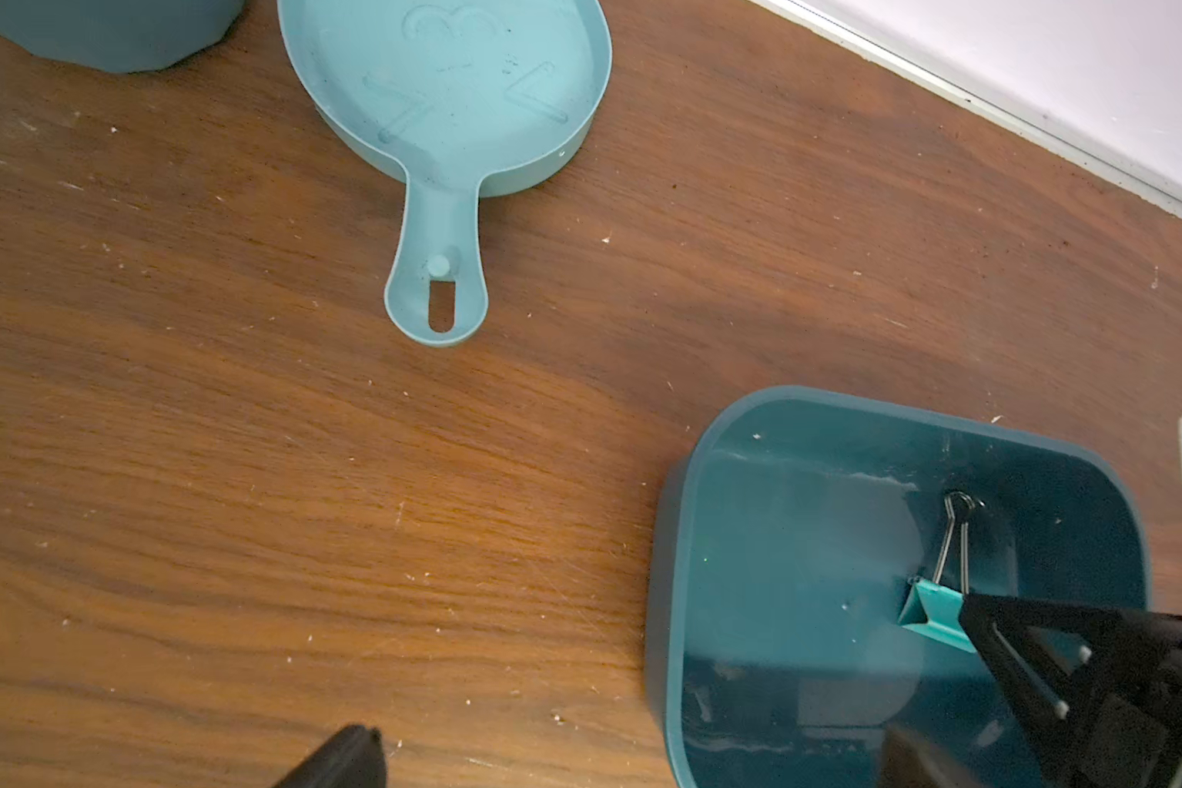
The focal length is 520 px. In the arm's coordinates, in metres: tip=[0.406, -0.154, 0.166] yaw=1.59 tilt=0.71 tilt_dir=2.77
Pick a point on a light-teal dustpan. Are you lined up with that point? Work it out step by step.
Light-teal dustpan: pixel (450, 55)
Spot straight below the gripper: (521, 614)
Gap right in the picture ≈ -0.044 m
Gap up in the picture ≈ 0.249 m
Picture right, in the arm's axes = (cos(yaw), sin(yaw)) = (cos(1.59), sin(1.59)) = (-0.019, 1.000)
Picture up, in the arm's axes = (-sin(yaw), cos(yaw)) = (-1.000, -0.019)
Move = gap right × picture right + gap up × picture up = -0.044 × (-0.019, 1.000) + 0.249 × (-1.000, -0.019) = (-0.248, -0.049) m
Goal = tip + move = (0.406, -0.154) + (-0.248, -0.049) = (0.158, -0.203) m
Length of the move = √((-0.248)² + (-0.049)²) = 0.253 m
Lined up (within 0.02 m)? 0.253 ≥ 0.02, so no
